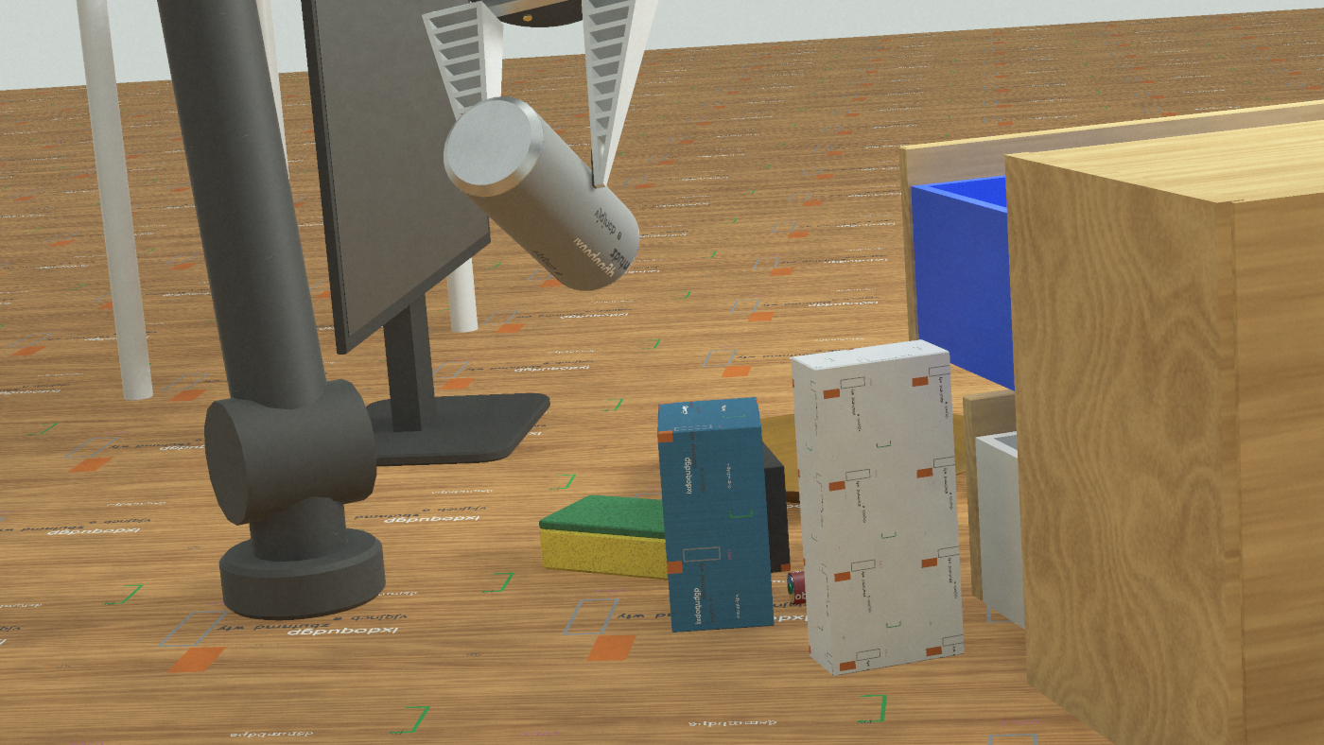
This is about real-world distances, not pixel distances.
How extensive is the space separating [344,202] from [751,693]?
61.9 centimetres

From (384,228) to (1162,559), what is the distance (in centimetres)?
91.5

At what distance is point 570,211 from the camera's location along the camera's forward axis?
1.22m

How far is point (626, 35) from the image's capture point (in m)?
1.25

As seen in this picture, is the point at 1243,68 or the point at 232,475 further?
the point at 1243,68

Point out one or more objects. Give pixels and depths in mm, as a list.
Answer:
- box (715,514): 1527 mm
- monitor (398,222): 2020 mm

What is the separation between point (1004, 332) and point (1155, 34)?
4.29 m

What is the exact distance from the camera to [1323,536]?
116.7cm

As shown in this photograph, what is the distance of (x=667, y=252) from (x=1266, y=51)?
236.1 cm

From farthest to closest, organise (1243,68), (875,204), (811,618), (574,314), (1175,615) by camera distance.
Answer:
(1243,68)
(875,204)
(574,314)
(811,618)
(1175,615)

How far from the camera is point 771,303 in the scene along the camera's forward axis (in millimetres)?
2633

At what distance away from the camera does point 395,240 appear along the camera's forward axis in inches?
79.10

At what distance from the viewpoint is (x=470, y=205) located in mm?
2276

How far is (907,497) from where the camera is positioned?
143.3cm

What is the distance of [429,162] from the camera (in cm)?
213.1

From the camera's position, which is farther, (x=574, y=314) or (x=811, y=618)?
(x=574, y=314)

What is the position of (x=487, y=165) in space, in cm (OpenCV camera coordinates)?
(-8.4, -10.0, 118.1)

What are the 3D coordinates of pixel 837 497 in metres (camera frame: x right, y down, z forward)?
(0.102, 0.073, 1.420)
